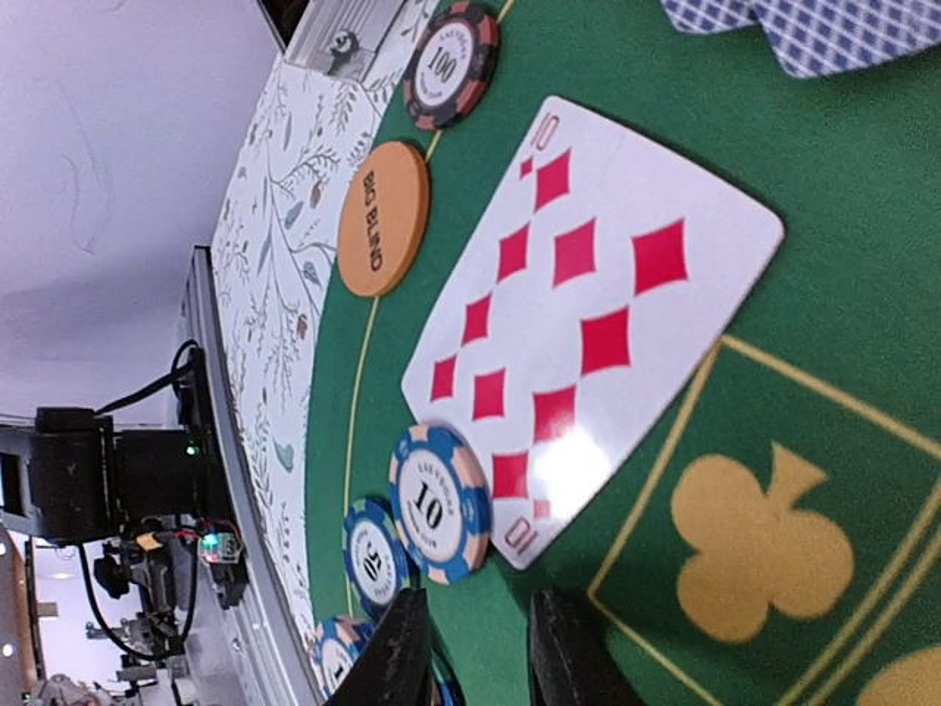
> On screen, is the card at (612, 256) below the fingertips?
No.
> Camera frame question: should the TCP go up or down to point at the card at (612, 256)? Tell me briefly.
Up, as the camera sees it.
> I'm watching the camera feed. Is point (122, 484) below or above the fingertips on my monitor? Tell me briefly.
Point (122, 484) appears above the fingertips in the camera image.
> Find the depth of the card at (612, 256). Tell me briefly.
8.6 centimeters or so.
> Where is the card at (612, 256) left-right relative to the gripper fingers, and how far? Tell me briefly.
Something like 2.4 centimeters right.
